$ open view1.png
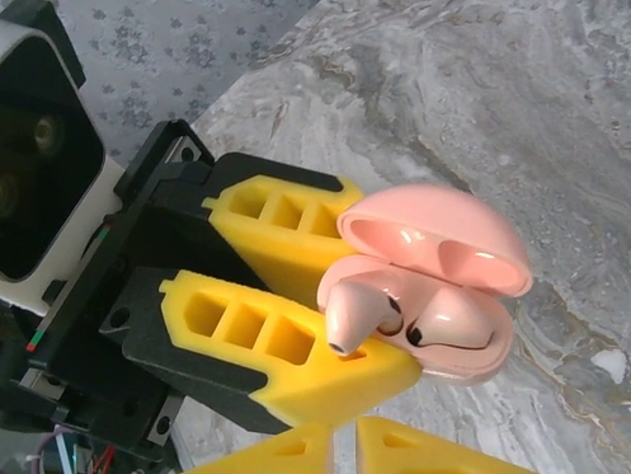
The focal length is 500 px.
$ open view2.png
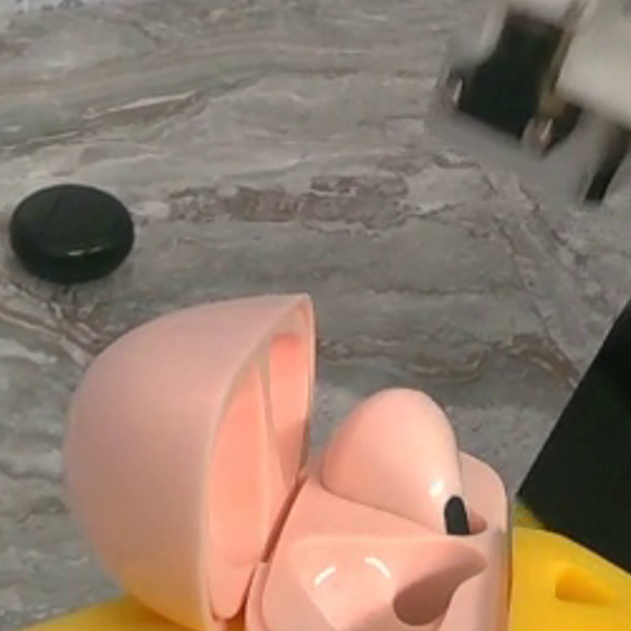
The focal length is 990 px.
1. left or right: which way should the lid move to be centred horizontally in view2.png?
right
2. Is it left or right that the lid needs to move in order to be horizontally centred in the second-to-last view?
left
